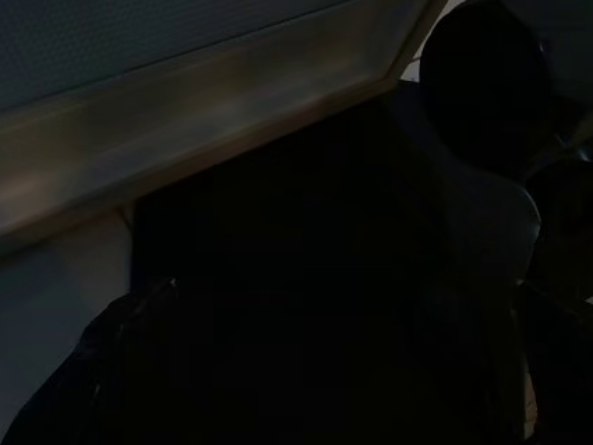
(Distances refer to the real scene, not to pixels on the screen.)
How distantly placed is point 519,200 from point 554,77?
101mm

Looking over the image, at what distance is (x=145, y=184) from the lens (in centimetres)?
52.4

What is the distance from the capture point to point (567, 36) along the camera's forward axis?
0.786 ft

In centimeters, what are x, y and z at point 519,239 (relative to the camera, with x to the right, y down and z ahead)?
(14.0, 1.0, 35.1)

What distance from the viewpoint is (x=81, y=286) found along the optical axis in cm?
49.0

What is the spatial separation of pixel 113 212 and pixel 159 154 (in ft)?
0.226

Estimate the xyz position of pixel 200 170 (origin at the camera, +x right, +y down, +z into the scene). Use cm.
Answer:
(-9.2, -5.0, 55.2)

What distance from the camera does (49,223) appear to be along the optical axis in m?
0.496

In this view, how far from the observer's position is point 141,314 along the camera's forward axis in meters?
0.100

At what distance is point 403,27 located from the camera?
536mm

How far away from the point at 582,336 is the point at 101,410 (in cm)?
7.2

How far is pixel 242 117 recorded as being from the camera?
0.542 metres

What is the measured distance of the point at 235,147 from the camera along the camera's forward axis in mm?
554

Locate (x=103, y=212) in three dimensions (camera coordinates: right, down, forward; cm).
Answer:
(-17.4, -0.9, 52.2)

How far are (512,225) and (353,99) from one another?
0.967ft

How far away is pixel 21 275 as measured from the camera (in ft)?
1.594

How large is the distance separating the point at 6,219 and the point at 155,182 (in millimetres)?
129

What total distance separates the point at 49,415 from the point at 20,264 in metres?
0.461
